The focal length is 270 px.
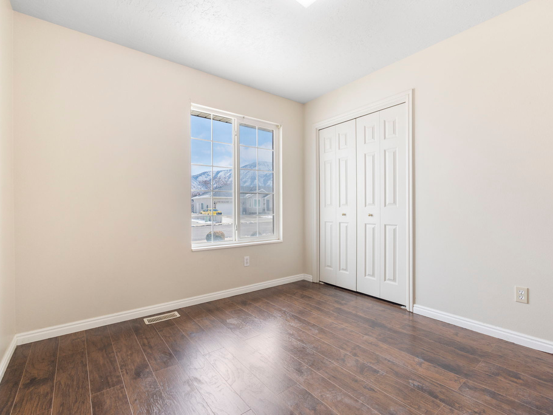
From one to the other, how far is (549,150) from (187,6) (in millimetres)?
2940

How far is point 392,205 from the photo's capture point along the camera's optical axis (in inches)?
118

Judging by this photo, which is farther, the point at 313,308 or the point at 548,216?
the point at 313,308

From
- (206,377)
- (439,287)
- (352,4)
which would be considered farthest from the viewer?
(439,287)

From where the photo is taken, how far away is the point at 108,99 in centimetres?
257

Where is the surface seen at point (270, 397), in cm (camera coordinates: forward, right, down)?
(155, -3, 108)

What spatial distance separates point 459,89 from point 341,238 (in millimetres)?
2033

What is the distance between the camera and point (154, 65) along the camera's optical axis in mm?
2820

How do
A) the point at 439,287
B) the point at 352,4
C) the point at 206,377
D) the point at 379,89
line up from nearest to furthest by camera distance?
the point at 206,377
the point at 352,4
the point at 439,287
the point at 379,89

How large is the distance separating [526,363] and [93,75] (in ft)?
13.5

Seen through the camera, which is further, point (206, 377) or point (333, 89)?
point (333, 89)

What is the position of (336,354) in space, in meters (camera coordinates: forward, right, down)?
(1.99, 0.44, 1.07)

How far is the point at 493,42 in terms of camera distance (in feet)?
7.40

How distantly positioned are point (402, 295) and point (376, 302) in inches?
12.3

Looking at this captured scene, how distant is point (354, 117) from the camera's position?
11.1 ft

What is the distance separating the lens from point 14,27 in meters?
2.18

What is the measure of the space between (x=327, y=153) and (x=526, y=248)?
235 centimetres

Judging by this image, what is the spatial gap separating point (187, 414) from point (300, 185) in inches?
122

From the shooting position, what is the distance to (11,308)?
2062 millimetres

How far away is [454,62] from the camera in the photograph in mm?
2490

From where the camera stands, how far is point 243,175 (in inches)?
140

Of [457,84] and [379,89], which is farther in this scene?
[379,89]

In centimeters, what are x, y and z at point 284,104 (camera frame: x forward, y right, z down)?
(393, 13, -148)
